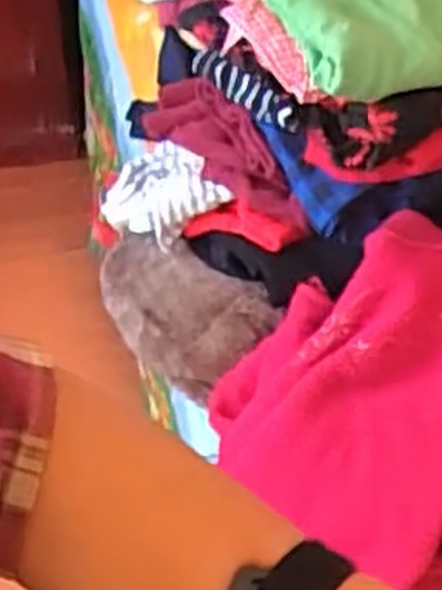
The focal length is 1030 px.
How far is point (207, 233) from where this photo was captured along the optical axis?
1052 mm

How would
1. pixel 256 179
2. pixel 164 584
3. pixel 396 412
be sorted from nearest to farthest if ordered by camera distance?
pixel 164 584 < pixel 396 412 < pixel 256 179

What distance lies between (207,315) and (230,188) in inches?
5.08

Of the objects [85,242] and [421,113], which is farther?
[85,242]

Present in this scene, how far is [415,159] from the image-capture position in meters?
0.906

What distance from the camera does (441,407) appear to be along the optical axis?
849 millimetres

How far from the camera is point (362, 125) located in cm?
89.5

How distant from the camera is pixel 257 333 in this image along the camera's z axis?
98.7 centimetres

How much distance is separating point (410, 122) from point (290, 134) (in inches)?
5.14

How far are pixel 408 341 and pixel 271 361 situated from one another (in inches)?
4.83

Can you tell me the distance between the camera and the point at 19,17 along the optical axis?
1.628 metres

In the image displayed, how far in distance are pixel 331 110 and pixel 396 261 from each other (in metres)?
0.143

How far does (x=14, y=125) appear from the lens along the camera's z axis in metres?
1.815

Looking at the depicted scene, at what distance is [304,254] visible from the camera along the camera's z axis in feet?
3.255

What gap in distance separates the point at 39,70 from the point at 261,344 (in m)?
0.928

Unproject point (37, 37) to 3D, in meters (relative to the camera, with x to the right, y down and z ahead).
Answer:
(-0.299, -0.419, 1.668)

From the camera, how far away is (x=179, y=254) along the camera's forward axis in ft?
3.497

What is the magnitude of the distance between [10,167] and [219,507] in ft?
5.101

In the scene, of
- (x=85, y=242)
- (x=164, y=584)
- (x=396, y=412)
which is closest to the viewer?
(x=164, y=584)

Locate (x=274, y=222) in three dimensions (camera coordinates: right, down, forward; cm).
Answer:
(5.2, -7.1, 100.7)

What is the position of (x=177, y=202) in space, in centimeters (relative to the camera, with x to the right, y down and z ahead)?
(-4.5, -9.6, 106.4)

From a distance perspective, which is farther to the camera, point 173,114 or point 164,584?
point 173,114
